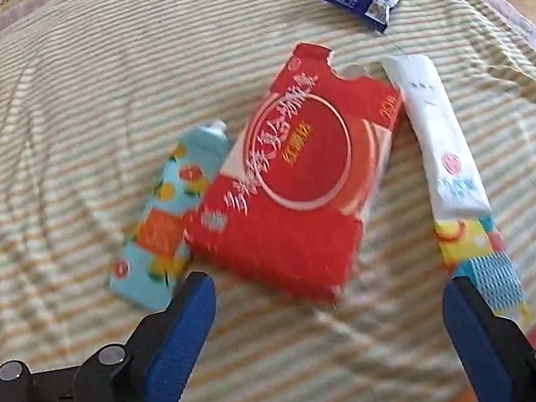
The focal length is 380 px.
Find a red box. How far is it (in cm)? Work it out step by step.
Location: (305, 168)
Endpoints: (237, 138), (368, 211)
Apparent size = sqrt((368 - 237)^2 + (211 - 138)^2) = 150 px
Actual size ≈ 7.5 cm
Distance = focal length * actual size / apparent size = 380 * 7.5 / 150 = 19.0 cm
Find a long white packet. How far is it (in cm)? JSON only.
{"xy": [453, 168], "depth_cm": 20.7}
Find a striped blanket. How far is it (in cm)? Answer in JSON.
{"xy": [77, 137], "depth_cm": 21.0}
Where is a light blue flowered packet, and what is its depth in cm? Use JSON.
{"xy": [170, 217], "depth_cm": 18.1}
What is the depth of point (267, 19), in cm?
28.8
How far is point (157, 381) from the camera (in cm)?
6.5
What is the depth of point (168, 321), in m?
0.080
